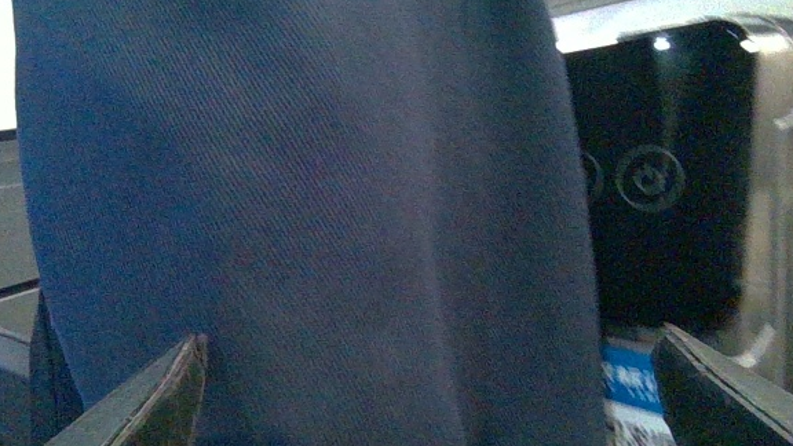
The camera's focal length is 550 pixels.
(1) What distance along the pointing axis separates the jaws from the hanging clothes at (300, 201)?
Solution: About 1.5 centimeters, forward only.
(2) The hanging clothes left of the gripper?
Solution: yes
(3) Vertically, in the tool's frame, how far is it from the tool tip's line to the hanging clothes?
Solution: Move 2.1 centimeters up.
